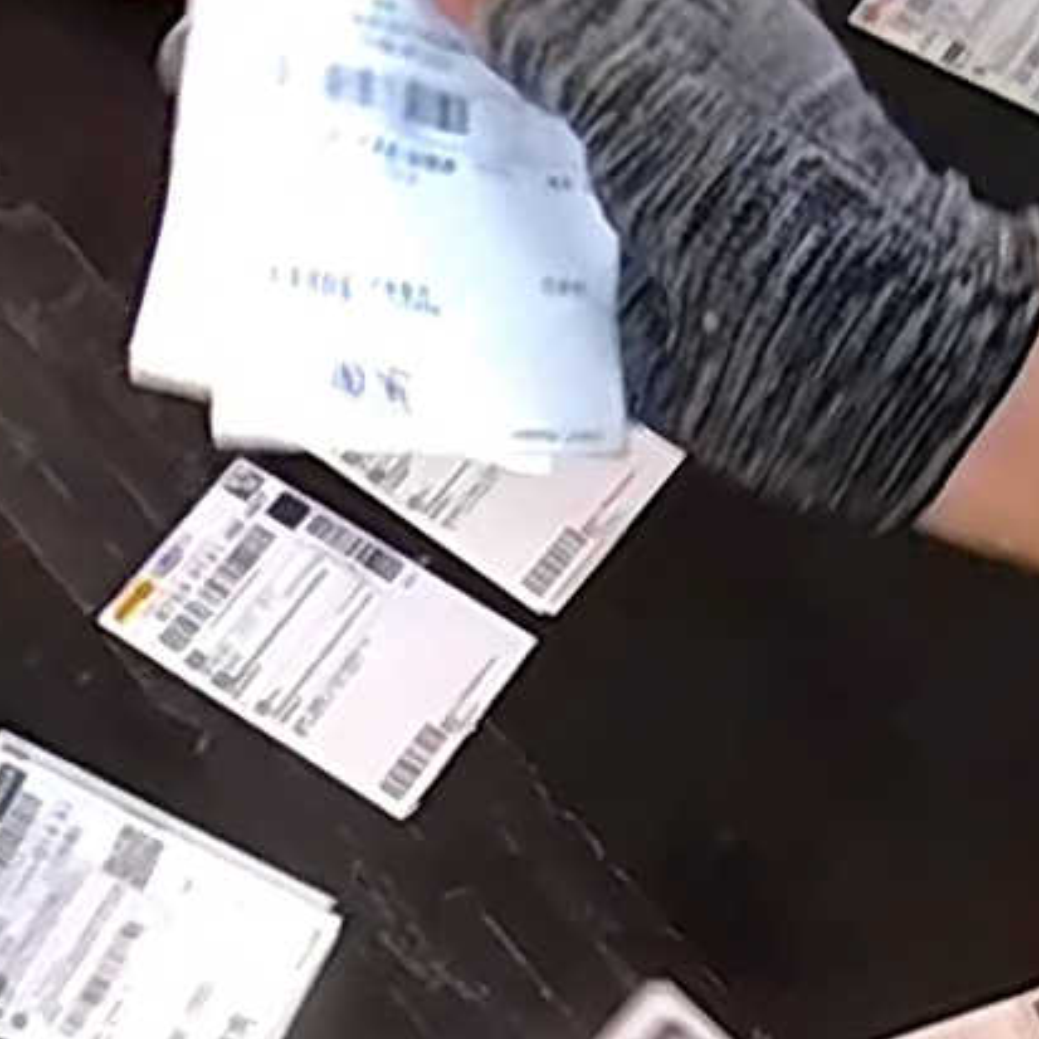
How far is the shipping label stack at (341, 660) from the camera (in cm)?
60.3
